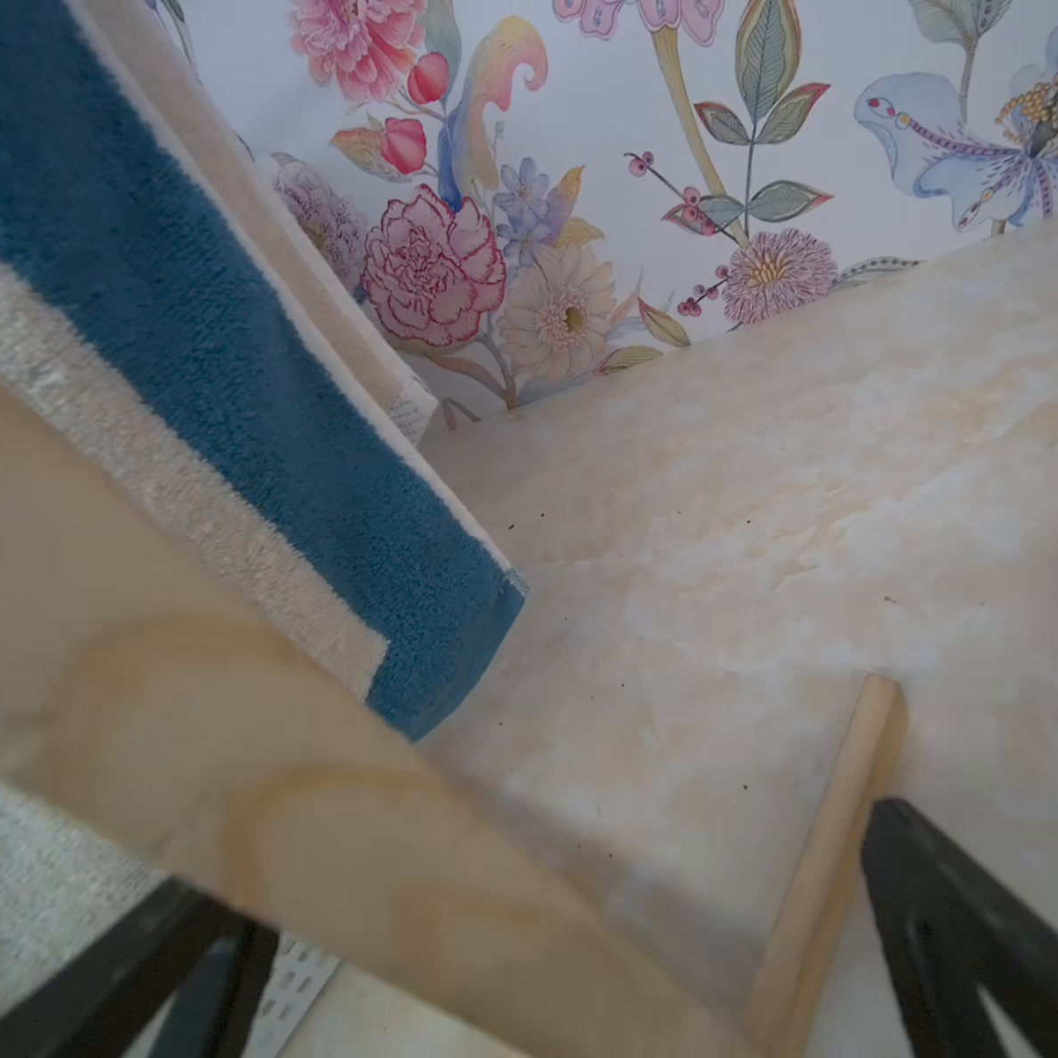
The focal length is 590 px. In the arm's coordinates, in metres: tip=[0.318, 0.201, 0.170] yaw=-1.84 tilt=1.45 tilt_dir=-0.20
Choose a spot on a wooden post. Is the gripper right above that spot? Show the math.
Wooden post: at (162, 686)
Going straight down, the gripper lands: below the picture
Offset right in the picture ≈ -0.016 m
Offset up in the picture ≈ -0.010 m (measured parallel to the ground, though from here the point appears above the landing spot)
Picture right, in the arm's axes = (cos(yaw), sin(yaw)) = (cos(-1.84), sin(-1.84)) = (-0.266, -0.964)
Picture up, in the arm's axes = (-sin(yaw), cos(yaw)) = (0.964, -0.266)
Move = offset right · picture right + offset up · picture up = -0.016 · (-0.266, -0.964) + (-0.010) · (0.964, -0.266) = (-0.005, 0.018) m
Goal = tip + move = (0.318, 0.201) + (-0.005, 0.018) = (0.313, 0.219) m
Length of the move = √((-0.005)² + 0.018²) = 0.019 m
Lined up (within 0.02 m)? 0.019 < 0.02, so yes
